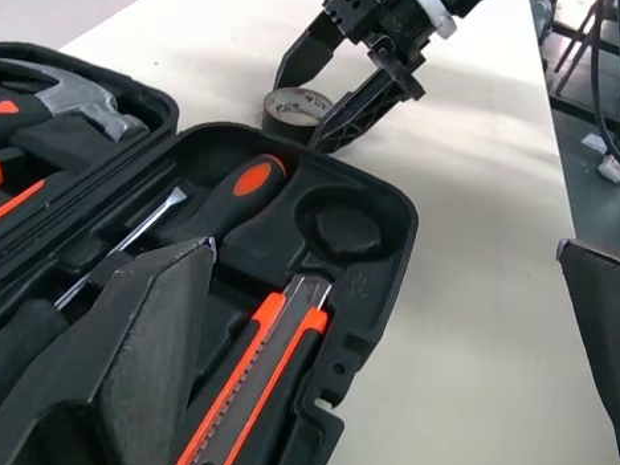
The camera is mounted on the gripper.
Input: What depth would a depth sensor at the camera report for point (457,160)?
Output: The camera is 34 centimetres from point (457,160).
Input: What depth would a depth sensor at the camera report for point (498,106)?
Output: The camera is 41 centimetres from point (498,106).
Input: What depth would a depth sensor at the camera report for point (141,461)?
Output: The camera is 7 centimetres from point (141,461).
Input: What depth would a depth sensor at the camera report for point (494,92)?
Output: The camera is 43 centimetres from point (494,92).
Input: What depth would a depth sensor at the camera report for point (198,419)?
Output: The camera is 19 centimetres from point (198,419).
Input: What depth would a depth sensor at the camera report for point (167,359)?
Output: The camera is 8 centimetres from point (167,359).
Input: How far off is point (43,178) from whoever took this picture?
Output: 27 centimetres or so.
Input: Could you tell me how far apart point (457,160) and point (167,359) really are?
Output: They're about 29 centimetres apart.
